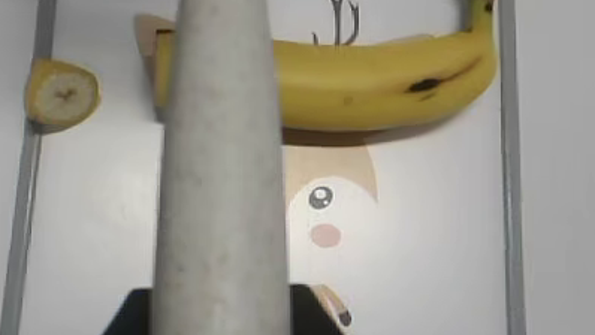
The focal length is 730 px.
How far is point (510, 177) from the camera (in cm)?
33.6
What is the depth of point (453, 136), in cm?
33.9
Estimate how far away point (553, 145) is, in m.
0.343
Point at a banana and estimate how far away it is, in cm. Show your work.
Location: (62, 87)
Edge pixels: (28, 87), (97, 104)
Size in the image = √((97 − 28)² + (104 − 87)²) = 71 px
Actual size ≈ 3.1 cm
Depth = focal length × actual size / size in the image = 730 × 3.1 / 71 = 31.9 cm
